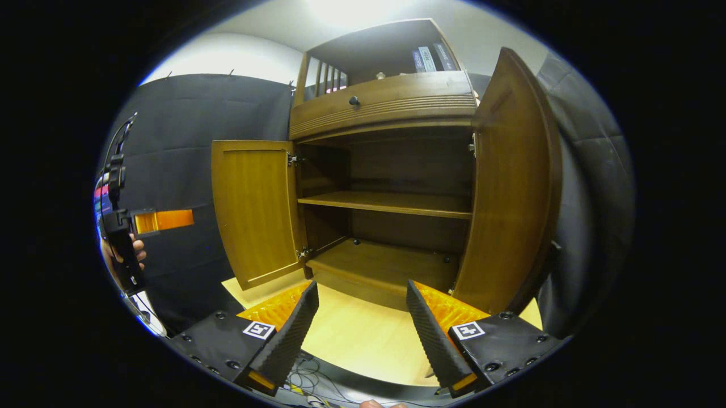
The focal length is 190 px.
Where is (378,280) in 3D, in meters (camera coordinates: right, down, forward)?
(0.049, 0.274, 0.566)

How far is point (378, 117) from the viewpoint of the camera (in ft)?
1.244

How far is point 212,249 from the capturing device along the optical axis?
0.784m

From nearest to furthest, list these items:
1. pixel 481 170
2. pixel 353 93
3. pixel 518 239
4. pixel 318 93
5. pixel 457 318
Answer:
pixel 457 318 → pixel 518 239 → pixel 481 170 → pixel 353 93 → pixel 318 93

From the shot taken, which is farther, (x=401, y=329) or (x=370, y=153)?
(x=370, y=153)

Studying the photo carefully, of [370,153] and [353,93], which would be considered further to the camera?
[370,153]

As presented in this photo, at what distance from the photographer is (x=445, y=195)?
63.8 centimetres

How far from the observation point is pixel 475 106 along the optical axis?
0.870 ft

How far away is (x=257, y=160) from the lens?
0.469 meters

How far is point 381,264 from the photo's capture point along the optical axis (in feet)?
2.172

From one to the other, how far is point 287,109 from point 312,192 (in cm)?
90.6

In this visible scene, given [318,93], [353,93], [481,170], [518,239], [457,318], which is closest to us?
[457,318]

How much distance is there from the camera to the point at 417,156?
685mm

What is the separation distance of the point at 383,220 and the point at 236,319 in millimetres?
781

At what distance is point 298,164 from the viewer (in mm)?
595

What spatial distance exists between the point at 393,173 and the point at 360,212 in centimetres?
26.7

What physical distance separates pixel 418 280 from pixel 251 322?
578 millimetres

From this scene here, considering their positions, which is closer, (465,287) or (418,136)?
(465,287)

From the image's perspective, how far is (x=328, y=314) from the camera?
19.98 inches

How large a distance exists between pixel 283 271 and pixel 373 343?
42.6 centimetres

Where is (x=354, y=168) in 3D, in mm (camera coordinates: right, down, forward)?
(-44, -214, 837)

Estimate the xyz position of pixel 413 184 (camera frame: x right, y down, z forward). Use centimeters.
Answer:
(20.2, -11.2, 72.2)

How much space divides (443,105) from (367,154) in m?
0.514
